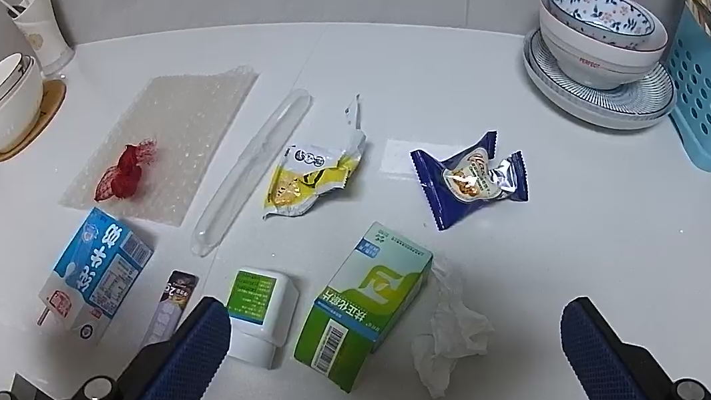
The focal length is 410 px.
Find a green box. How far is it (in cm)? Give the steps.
Pixel: (366, 305)
Edge pixels: (315, 370), (406, 239)
Span in the image = √((406 - 315)² + (370 - 239)²) = 160 px
Actual span ≈ 10.8 cm
Depth = focal length × actual span / span in the image = 410 × 10.8 / 160 = 27.7 cm
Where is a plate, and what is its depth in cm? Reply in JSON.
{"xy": [652, 96], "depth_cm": 41.2}
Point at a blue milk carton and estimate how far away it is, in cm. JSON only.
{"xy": [99, 278], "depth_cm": 27.0}
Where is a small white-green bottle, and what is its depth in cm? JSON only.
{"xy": [259, 312], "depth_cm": 25.7}
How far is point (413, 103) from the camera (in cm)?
43.3
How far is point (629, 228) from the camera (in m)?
0.333
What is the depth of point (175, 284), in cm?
30.8
